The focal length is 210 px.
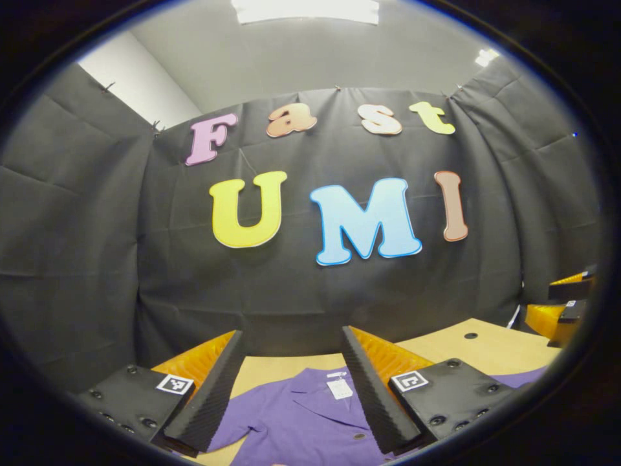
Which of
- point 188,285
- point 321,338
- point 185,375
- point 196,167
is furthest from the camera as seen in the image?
point 196,167

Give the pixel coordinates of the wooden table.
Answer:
(460, 346)

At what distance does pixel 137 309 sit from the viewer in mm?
776

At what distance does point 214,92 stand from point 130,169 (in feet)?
8.436

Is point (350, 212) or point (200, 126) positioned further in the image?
point (200, 126)

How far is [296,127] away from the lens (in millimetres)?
964

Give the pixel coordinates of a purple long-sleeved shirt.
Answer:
[292, 421]

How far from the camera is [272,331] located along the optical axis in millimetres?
719

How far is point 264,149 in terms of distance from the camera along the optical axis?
3.128 ft

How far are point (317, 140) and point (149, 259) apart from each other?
113.0 centimetres

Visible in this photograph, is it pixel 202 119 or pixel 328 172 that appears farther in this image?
pixel 202 119

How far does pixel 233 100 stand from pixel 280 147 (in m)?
2.807

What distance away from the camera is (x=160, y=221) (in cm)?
90.2

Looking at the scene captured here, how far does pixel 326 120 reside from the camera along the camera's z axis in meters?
0.943

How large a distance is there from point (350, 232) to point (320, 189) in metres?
0.238

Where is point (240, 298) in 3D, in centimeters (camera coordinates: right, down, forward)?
(-28.2, 30.2, 76.9)

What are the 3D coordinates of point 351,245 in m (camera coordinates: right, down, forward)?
(0.153, 0.053, 0.755)

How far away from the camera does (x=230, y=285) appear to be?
0.787 meters

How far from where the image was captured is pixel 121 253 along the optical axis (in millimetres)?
765
